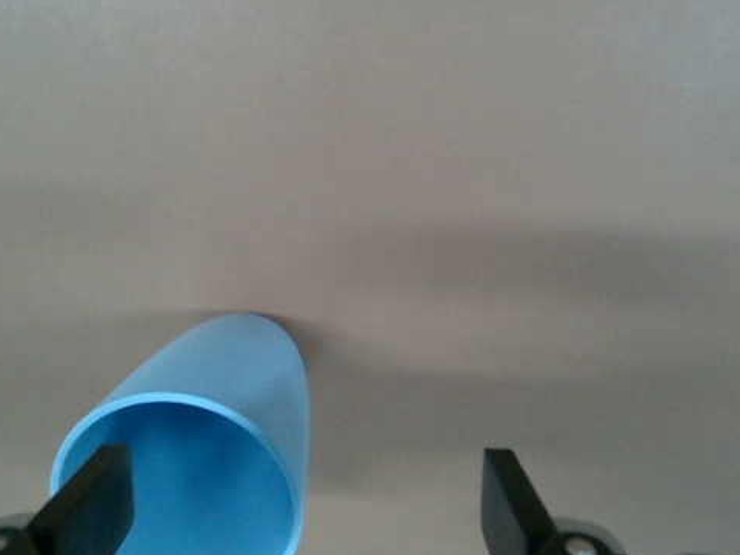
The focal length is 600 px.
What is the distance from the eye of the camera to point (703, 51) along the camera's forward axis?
9.66 inches

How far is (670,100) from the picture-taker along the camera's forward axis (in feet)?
0.825

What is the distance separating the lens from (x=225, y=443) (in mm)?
266

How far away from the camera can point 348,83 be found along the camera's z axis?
0.248 meters

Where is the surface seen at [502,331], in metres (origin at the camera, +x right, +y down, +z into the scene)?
(0.062, 0.025, 0.282)

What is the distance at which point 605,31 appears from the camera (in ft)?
0.796

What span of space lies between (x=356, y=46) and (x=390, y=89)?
0.89 inches

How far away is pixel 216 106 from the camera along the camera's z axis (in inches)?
9.84

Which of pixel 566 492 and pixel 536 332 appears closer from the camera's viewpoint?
pixel 536 332

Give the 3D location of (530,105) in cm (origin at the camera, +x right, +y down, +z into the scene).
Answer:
(6.8, -7.3, 25.1)

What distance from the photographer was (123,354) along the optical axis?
11.20 inches

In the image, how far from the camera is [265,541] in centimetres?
20.8

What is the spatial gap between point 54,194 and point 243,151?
8.9 centimetres

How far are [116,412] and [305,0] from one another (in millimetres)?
176

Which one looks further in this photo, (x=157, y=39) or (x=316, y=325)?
(x=316, y=325)

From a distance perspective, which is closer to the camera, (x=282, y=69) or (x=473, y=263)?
(x=282, y=69)

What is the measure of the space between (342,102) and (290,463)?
0.484 feet

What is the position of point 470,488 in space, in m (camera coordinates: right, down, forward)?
(0.050, 0.106, 0.308)

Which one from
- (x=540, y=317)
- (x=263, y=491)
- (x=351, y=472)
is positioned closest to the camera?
(x=263, y=491)

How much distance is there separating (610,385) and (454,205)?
0.117 metres

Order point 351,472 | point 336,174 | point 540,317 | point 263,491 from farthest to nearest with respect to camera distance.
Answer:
1. point 351,472
2. point 540,317
3. point 336,174
4. point 263,491

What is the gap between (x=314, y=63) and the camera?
0.245 meters

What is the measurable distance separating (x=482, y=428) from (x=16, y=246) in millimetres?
237
